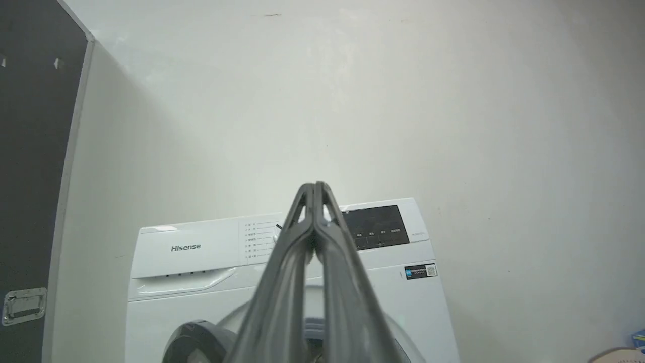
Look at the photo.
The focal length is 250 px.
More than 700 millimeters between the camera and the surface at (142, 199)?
yes

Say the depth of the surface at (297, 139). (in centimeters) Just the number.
91.2

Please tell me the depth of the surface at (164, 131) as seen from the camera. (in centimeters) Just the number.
89.7

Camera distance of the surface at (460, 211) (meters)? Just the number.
0.865

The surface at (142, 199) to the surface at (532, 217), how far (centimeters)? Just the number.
139.5

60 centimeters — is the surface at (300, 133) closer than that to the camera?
no

